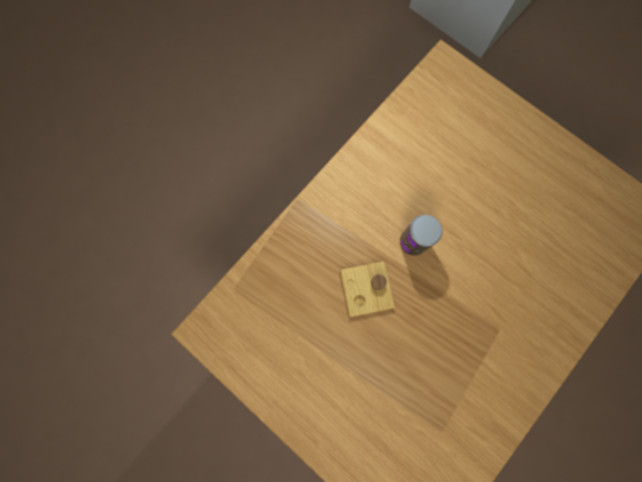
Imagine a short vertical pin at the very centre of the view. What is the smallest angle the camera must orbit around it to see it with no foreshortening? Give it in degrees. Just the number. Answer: 78
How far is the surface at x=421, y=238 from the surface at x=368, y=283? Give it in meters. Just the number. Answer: 0.166
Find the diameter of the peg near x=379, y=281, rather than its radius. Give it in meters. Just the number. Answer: 0.033
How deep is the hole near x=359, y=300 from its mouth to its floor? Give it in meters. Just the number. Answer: 0.011
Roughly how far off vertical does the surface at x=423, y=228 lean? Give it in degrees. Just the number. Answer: 90
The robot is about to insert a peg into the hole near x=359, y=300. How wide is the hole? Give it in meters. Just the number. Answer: 0.026
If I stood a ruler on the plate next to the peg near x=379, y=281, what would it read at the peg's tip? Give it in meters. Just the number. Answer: 0.017
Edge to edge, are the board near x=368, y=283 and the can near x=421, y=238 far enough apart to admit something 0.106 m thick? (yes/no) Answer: no
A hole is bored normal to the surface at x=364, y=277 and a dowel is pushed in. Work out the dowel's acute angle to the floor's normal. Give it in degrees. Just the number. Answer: 0
